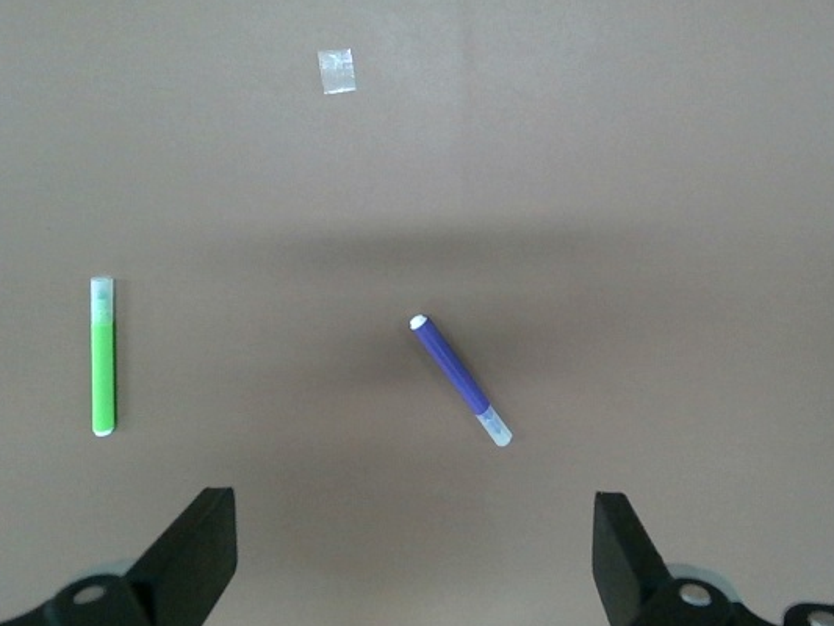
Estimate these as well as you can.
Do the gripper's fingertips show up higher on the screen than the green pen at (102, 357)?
no
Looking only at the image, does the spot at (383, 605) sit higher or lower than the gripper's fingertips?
lower
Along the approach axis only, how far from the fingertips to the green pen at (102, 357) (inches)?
12.4 inches
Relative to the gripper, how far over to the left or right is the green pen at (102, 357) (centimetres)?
27.3 centimetres left
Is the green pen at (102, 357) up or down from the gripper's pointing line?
down
